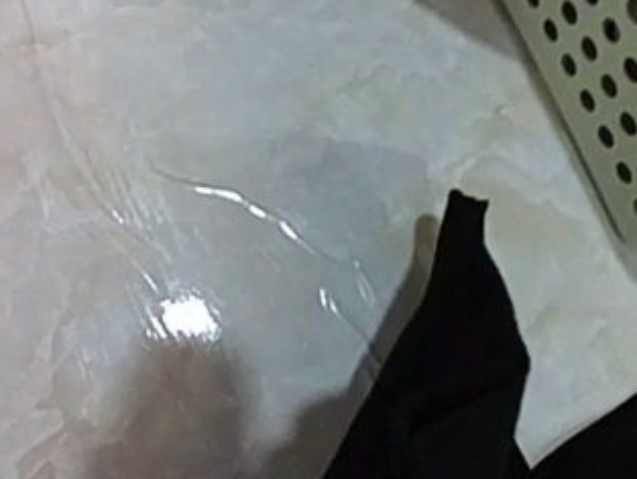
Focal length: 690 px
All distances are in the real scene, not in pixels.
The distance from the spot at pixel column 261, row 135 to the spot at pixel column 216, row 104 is 19 millimeters.
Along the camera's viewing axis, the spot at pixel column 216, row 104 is 232 millimeters out.
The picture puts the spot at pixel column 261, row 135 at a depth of 233 millimeters.
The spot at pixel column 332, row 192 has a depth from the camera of 235 millimeters.
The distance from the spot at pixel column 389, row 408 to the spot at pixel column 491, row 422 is 35 millimeters.
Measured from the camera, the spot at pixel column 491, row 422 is 224 millimeters away.
